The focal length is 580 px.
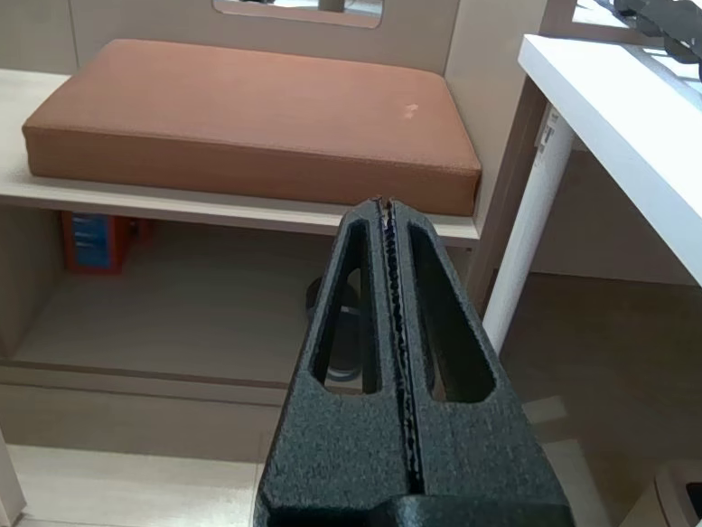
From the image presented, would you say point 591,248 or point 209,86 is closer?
point 209,86

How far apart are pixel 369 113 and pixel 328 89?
0.11 metres

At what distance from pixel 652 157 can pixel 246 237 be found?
102.3cm

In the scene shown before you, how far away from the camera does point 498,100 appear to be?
2.710 ft

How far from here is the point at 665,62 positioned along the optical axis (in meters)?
0.65

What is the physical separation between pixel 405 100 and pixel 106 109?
50.3cm

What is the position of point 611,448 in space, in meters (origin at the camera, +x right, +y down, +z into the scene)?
(0.484, 0.346, 1.102)

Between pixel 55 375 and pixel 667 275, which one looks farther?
pixel 667 275

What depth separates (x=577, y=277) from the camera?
5.013 feet

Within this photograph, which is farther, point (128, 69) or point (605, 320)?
point (605, 320)

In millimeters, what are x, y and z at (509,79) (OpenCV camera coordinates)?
(214, -249, 788)

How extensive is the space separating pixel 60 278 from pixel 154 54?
19.35 inches

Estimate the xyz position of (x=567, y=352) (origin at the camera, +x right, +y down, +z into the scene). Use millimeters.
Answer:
(476, 196, 1296)

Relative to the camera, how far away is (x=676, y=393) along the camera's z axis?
1232 mm

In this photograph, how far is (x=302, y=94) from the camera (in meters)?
1.00

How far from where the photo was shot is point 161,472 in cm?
95.8

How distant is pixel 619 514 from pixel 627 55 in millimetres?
749

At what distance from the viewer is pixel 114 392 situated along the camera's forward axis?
1.06 meters

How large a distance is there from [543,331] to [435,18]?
2.369 ft

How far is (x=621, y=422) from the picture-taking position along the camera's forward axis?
115.3 cm

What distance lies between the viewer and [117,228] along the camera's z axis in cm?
117.2
